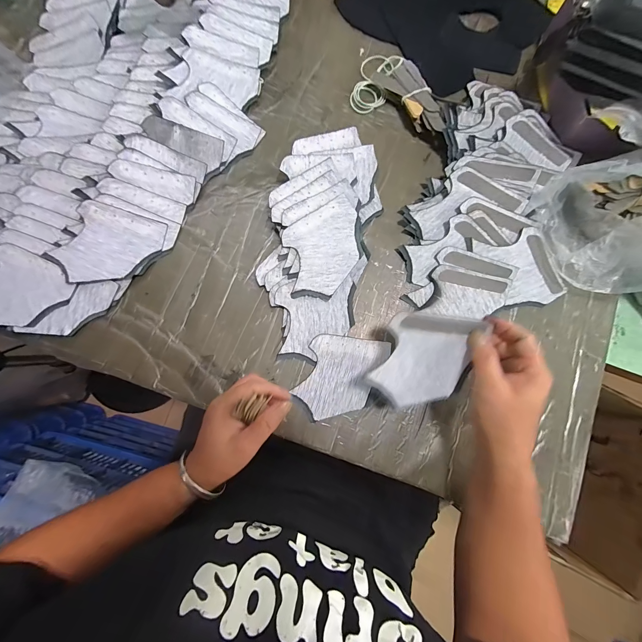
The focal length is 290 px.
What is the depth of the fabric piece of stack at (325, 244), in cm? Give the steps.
Edge pixels: (330, 201), (330, 296)
True size: about 12.4 cm
Size in the image = 296 - 201 = 95 px
Distance from the camera = focal length * true size / size in the image = 290 * 12.4 / 95 = 37.9 cm
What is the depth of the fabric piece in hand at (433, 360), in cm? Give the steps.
Edge pixels: (446, 316), (396, 408)
True size: about 11.6 cm
Size in the image = sqrt((446 - 396)^2 + (408 - 316)^2) = 105 px
Distance from the camera = focal length * true size / size in the image = 290 * 11.6 / 105 = 32.0 cm
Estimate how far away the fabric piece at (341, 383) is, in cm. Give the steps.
Edge pixels: (292, 394), (391, 344)
True size: about 14.1 cm
Size in the image = sqrt((391 - 292)^2 + (394 - 344)^2) = 111 px
Distance from the camera = focal length * true size / size in the image = 290 * 14.1 / 111 = 36.8 cm
